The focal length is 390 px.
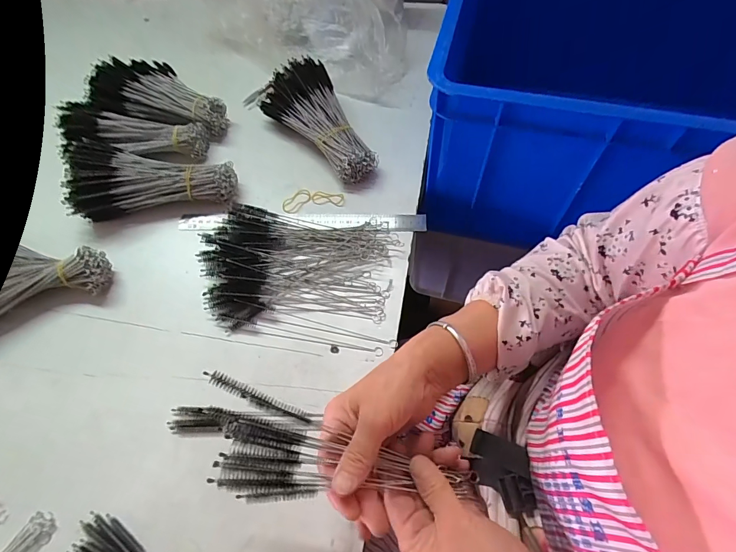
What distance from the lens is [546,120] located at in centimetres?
39.7

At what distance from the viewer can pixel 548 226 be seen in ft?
1.720

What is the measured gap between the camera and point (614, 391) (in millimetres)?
243

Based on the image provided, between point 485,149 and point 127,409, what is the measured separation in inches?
19.14

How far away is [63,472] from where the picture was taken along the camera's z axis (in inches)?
15.36

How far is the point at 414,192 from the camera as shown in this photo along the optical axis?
54.6 centimetres

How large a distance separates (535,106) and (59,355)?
1.907 ft

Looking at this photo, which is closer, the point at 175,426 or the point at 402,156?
the point at 175,426

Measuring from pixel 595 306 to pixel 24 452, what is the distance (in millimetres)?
570

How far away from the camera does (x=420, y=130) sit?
0.605 meters

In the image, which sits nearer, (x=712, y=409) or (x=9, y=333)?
(x=712, y=409)

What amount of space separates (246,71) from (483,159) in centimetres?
48.4

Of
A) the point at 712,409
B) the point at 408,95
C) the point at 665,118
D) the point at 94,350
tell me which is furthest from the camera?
the point at 408,95

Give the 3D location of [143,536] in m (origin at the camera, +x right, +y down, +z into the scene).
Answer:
(-0.206, 0.238, 0.360)

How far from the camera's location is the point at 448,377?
12.67 inches

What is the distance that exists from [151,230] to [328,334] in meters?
0.288

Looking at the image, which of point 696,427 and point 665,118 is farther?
point 665,118

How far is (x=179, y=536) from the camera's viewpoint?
35.9 cm

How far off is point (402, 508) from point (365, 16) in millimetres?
654

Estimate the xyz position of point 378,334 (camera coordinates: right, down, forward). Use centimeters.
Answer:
(1.2, 6.6, 44.6)

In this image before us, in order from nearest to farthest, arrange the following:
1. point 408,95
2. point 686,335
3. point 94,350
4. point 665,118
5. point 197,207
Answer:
point 686,335 < point 665,118 < point 94,350 < point 197,207 < point 408,95

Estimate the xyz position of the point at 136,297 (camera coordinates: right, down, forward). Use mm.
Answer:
(-283, 26, 482)

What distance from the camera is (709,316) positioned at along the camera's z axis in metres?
0.201
